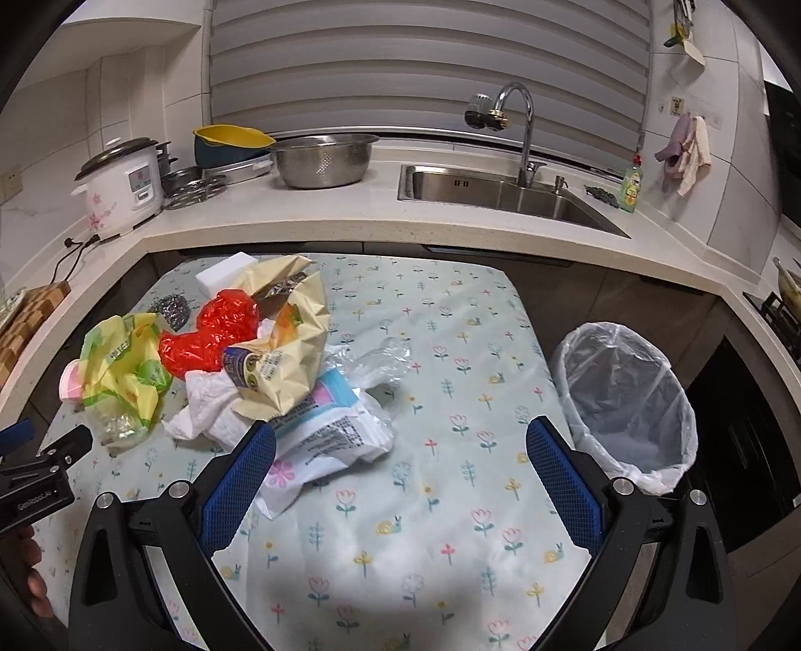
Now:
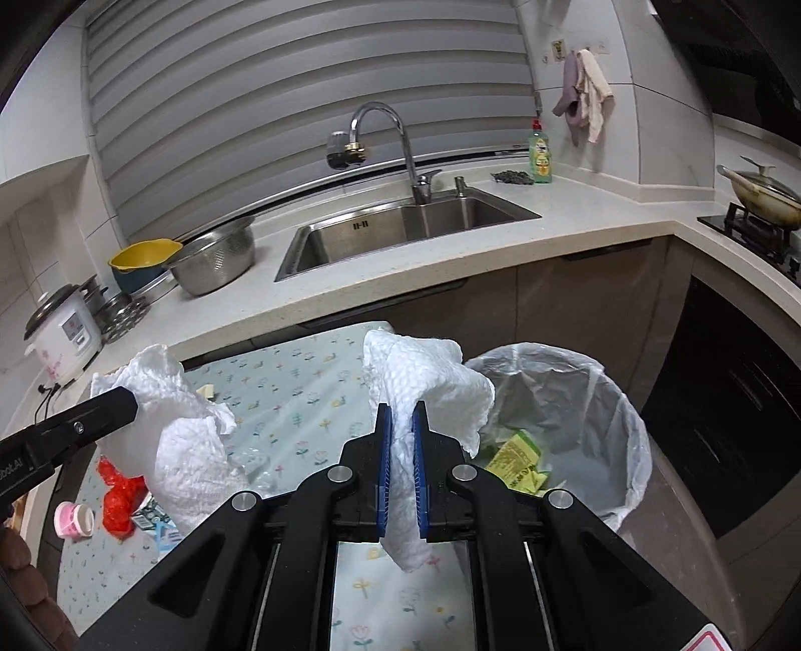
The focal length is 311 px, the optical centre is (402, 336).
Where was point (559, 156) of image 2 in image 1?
[644, 194]
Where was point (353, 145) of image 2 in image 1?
[497, 113]
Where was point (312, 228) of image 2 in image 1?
[417, 169]
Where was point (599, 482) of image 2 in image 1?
[644, 458]
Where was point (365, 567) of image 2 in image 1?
[514, 469]
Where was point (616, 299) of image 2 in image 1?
[661, 330]
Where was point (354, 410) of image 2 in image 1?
[491, 332]
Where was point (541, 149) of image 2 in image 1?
[634, 182]
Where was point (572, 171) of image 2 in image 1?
[652, 211]
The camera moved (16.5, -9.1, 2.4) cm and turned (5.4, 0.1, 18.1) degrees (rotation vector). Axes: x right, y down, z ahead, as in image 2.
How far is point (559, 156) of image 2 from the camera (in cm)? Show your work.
Same point in image 1: (644, 194)
Lens distortion: too large to triangulate
Depth by eye ≈ 89.0 cm
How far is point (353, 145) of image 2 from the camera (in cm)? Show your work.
Same point in image 1: (497, 113)
Lens distortion: too large to triangulate
Depth by eye ≈ 59.2 cm
